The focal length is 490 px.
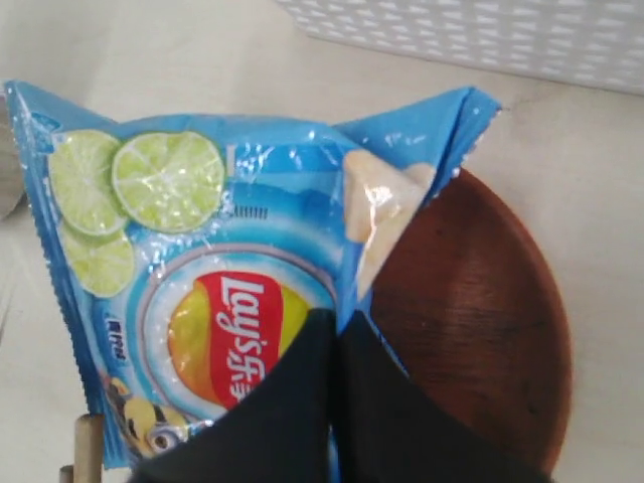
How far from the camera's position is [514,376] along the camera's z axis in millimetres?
151

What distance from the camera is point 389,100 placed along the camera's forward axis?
185 mm

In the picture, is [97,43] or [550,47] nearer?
[550,47]

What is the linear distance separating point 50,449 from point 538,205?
0.219m

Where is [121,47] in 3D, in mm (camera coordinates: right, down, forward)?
(-91, -79, 228)

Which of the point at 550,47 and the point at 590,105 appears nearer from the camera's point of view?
the point at 550,47

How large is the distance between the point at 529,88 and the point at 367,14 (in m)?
0.061

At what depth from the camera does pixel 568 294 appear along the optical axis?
15.8cm

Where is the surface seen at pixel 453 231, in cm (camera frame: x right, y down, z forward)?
(4.3, 0.3, 16.1)

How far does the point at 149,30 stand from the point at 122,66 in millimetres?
20

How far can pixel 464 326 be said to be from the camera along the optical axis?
159mm

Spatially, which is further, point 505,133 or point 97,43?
point 97,43

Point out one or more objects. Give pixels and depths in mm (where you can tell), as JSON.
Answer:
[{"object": "brown round plate", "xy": [473, 332], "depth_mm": 157}, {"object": "blue chip packet", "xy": [201, 291]}]

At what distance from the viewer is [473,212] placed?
15.7 centimetres

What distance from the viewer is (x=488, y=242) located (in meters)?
0.156

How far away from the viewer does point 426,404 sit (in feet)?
0.255

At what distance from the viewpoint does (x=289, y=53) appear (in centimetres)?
20.0

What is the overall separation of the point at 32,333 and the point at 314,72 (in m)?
0.169
